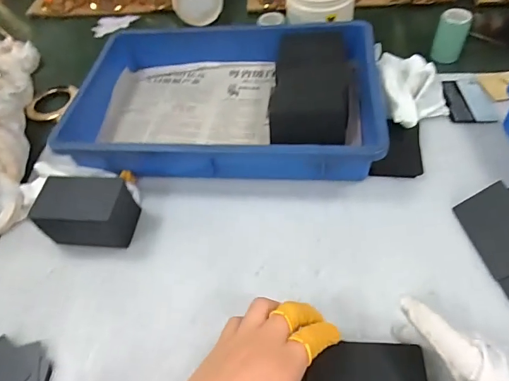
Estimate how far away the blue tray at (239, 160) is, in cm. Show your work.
Opposite edges: (49, 137), (389, 137)
Actual size ≈ 43.8 cm
Size in pixels = 389 − 49 = 340 px
Focal length ≈ 390 px
Distance = focal length × actual size / size in pixels = 390 × 43.8 / 340 = 50.2 cm
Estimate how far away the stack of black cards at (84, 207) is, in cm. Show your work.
Opposite edges: (30, 209), (140, 214)
Actual size ≈ 11.6 cm
Size in pixels = √((140 − 30)² + (214 − 209)²) = 110 px
Distance = focal length × actual size / size in pixels = 390 × 11.6 / 110 = 41.1 cm
